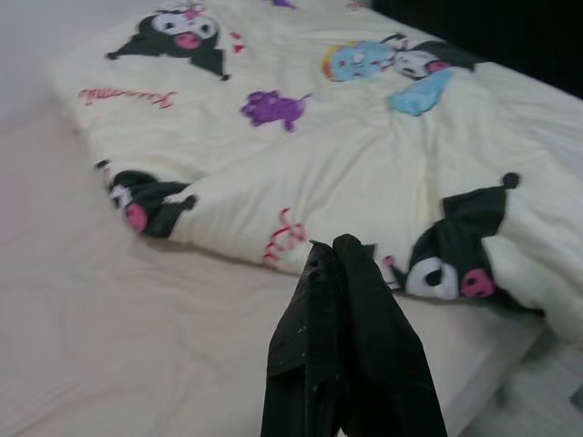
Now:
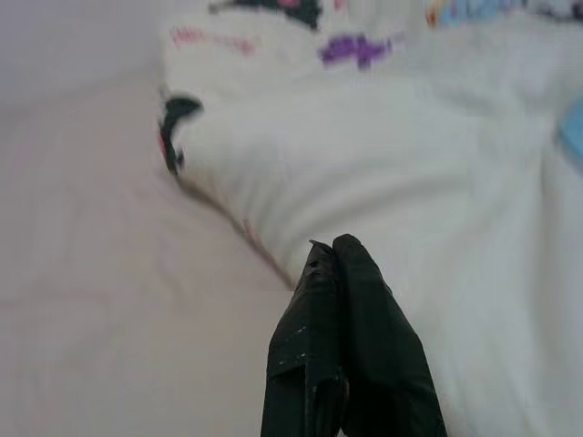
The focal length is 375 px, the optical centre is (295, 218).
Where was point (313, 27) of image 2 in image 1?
[222, 76]
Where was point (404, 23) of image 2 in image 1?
[306, 76]
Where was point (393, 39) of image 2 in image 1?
[306, 96]
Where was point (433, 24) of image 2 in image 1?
[331, 80]
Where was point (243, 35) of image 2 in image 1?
[155, 85]
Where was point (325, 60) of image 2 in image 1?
[251, 118]
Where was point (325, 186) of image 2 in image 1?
hidden
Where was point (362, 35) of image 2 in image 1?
[274, 90]
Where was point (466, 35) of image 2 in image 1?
[361, 94]
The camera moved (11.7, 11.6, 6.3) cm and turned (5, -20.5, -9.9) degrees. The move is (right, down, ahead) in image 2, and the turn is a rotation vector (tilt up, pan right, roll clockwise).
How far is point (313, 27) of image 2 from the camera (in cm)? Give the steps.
Match in image 1: (222, 76)
Lens distortion: small
Corrected for the turn = (222, 76) rotated by (-5, 20.5, 9.9) degrees = (380, 113)
Parallax in y = 113 - 27 = 86 px
Pixels from centre = 113 - 218 = -105 px
Depth = (focal length · move down - pixels from centre · move ahead) / parallax = (375 · 11.6 - (-105) · 6.3) / 86 = (4350 - (-661.5)) / 86 = 5011.5 / 86 = 58.3 cm
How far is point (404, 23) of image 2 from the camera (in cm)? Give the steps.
Match in image 1: (306, 76)
Lens distortion: small
Corrected for the turn = (306, 76) rotated by (-5, 20.5, 9.9) degrees = (469, 118)
Parallax in y = 118 - 23 = 95 px
Pixels from centre = 118 - 218 = -100 px
Depth = (focal length · move down - pixels from centre · move ahead) / parallax = (375 · 11.6 - (-100) · 6.3) / 95 = (4350 - (-630)) / 95 = 4980 / 95 = 52.4 cm
